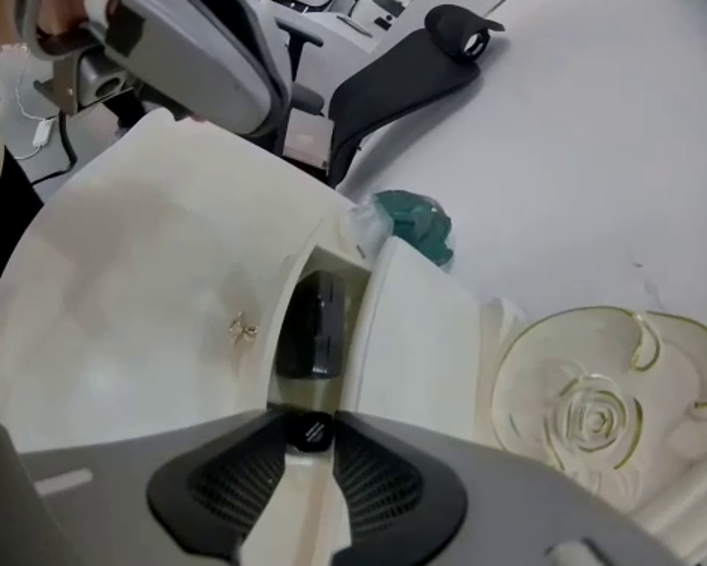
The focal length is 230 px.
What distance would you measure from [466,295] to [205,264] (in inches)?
9.84

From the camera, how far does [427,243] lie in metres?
0.280

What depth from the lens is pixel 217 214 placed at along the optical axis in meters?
0.190

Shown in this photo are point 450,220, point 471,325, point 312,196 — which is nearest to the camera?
point 471,325

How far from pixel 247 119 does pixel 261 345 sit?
109 mm

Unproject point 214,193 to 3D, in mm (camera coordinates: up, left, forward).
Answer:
(94, 137, 195)

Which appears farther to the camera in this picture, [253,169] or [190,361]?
[253,169]

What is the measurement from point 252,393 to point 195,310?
0.094m

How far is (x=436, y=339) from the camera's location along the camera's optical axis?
0.170 m

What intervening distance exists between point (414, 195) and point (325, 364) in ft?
0.731

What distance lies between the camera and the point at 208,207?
0.187 meters

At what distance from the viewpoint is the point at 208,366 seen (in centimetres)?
14.5

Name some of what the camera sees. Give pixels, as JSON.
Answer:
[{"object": "drawer", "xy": [348, 315]}]

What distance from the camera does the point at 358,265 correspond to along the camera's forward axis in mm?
172

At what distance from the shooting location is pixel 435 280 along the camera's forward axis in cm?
19.3

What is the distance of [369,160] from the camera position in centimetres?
85.0

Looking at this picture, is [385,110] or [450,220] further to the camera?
[385,110]

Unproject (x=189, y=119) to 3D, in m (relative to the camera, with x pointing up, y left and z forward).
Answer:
(0.211, 0.191, 0.202)
